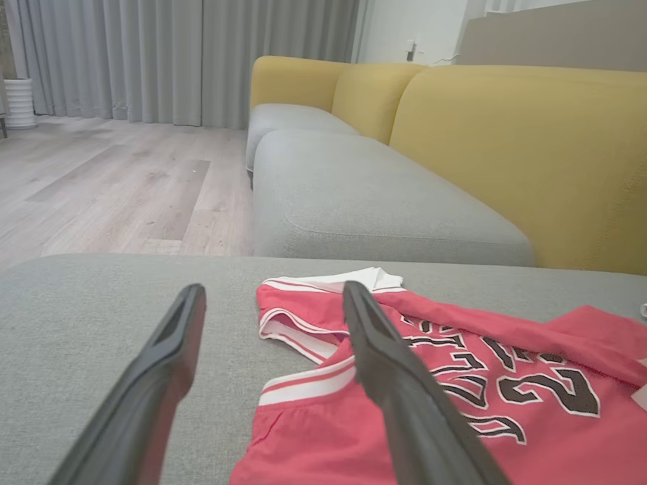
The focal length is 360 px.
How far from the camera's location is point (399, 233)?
72.0 cm

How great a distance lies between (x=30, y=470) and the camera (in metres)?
0.18

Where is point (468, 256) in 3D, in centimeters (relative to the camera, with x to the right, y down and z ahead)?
(28.4, 3.0, 74.7)

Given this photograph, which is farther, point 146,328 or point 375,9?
point 375,9

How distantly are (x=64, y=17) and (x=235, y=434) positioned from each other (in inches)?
162.31

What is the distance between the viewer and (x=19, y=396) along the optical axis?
219mm

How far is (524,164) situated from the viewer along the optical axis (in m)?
0.92

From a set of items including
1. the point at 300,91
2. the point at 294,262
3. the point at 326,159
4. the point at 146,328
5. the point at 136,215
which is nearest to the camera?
the point at 146,328

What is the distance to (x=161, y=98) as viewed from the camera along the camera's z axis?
3361 millimetres

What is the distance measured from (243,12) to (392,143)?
2483 millimetres

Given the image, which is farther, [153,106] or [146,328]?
[153,106]

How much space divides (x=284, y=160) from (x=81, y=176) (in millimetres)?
1323

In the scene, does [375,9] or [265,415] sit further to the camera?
[375,9]

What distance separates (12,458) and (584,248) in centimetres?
92.5

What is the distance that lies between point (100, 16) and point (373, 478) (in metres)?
4.07

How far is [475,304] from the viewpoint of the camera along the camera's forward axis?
42.2 cm

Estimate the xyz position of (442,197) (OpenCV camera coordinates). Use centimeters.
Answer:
(27.7, -10.5, 89.6)

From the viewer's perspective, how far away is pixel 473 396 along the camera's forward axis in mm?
276

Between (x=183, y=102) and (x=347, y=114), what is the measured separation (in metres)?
1.94

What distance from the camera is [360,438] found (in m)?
0.22

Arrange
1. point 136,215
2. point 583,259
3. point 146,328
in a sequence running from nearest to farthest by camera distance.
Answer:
1. point 146,328
2. point 583,259
3. point 136,215

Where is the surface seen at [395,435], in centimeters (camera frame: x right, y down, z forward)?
(1.4, 3.8, 6.9)

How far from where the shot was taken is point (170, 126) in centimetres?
333.4
